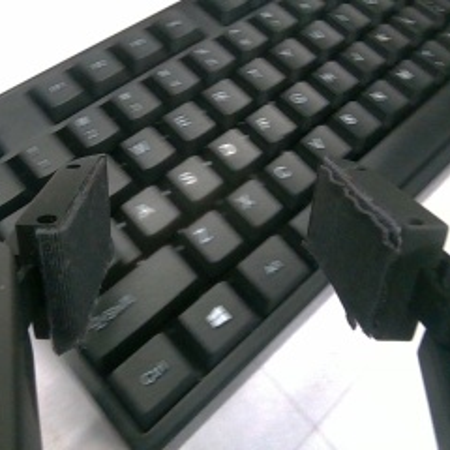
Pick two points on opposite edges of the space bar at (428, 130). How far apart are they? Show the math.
Actual span ≈ 1.7 cm
Opposite edges: (412, 112), (442, 146)
Span in pixels = √((442 − 412)² + (146 − 112)²) = 45 px
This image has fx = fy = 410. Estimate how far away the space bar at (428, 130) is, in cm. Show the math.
Distance from the camera = focal length × actual span ÷ span in pixels = 410 × 1.7 ÷ 45 = 15.5 cm
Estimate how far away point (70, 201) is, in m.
0.08
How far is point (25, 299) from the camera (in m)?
0.07
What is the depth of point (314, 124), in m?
0.15
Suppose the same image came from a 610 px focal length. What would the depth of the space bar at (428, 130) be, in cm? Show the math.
Distance from the camera = focal length × actual span ÷ span in pixels = 610 × 1.7 ÷ 45 = 23.0 cm
